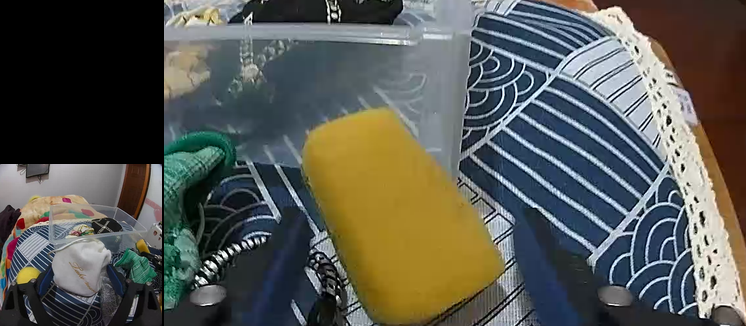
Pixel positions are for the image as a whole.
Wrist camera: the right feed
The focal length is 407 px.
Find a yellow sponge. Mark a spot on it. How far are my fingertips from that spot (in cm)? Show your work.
Where the fingertips would meet: pixel (412, 231), depth ≈ 12.9 cm
Yellow sponge: pixel (393, 207), depth ≈ 10.6 cm
Forward = object depth - fingertip depth = 10.6 - 12.9 = -2.3 cm
Right of the fingertips ≈ -0.5 cm
Down from the fingertips ≈ -1.3 cm
Distance = √(forward² + right² + down²) = √((-2.3)² + (-0.5)² + (-1.3)²) = 2.7 cm
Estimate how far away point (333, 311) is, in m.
0.121
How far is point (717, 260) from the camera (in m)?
0.121
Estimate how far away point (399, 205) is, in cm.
10.7
